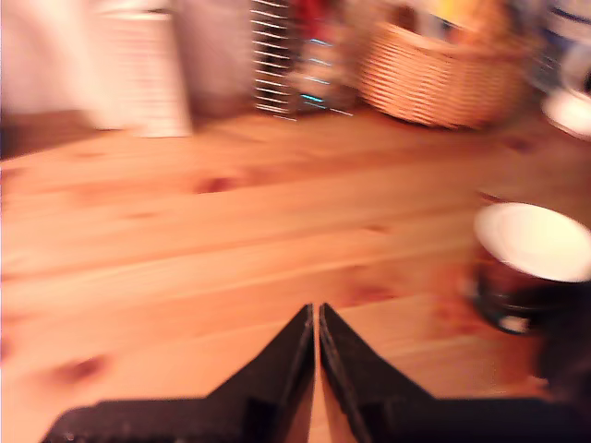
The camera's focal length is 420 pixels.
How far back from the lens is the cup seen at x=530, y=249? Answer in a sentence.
The cup seen at x=530, y=249 is at a depth of 36.4 centimetres.
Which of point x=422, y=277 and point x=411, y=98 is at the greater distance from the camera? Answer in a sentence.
For point x=422, y=277 versus point x=411, y=98, the deeper object is point x=411, y=98.
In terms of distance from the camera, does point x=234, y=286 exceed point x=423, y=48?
no
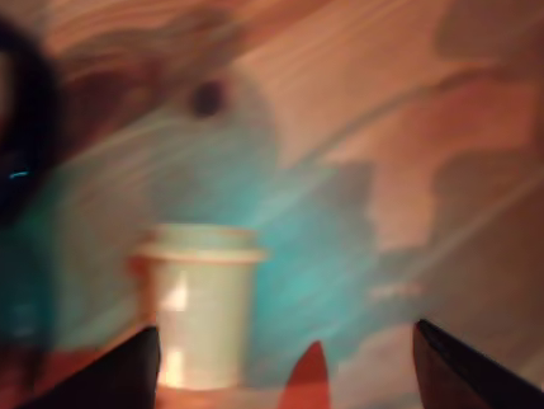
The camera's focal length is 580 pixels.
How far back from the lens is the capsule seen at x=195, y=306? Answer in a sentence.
The capsule seen at x=195, y=306 is at a depth of 15.2 centimetres.
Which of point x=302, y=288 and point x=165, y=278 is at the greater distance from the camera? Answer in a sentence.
For point x=302, y=288 versus point x=165, y=278, the deeper object is point x=302, y=288.
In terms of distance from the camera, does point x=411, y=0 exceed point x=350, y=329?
yes
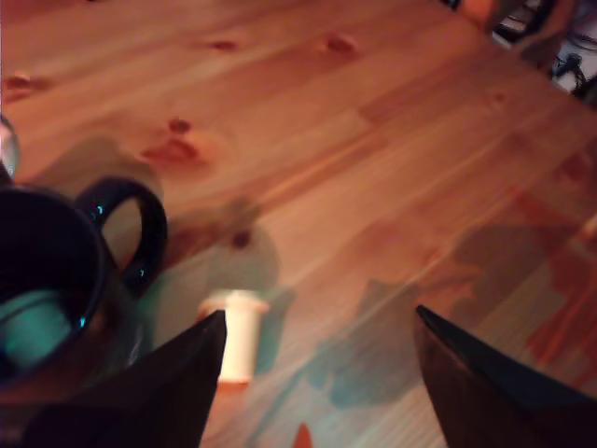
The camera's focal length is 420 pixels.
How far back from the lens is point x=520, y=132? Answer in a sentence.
Point x=520, y=132 is at a depth of 36.4 centimetres.
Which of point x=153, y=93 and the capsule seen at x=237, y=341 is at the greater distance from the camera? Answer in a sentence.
For point x=153, y=93 versus the capsule seen at x=237, y=341, the deeper object is point x=153, y=93.
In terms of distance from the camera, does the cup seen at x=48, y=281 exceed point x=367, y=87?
no
